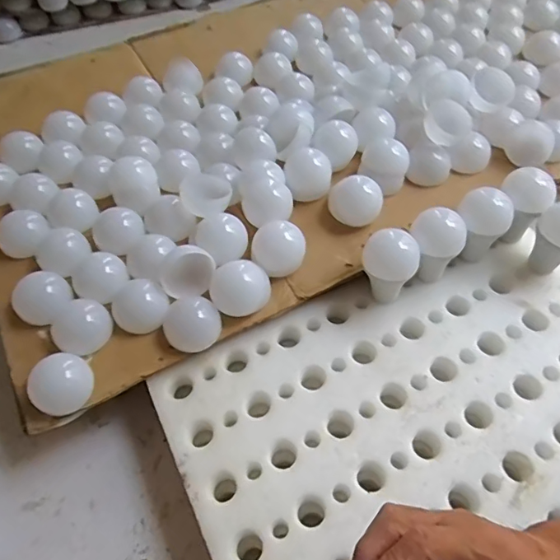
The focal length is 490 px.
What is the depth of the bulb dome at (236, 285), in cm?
58.0
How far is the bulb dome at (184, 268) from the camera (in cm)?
57.7
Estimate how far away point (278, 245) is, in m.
0.588
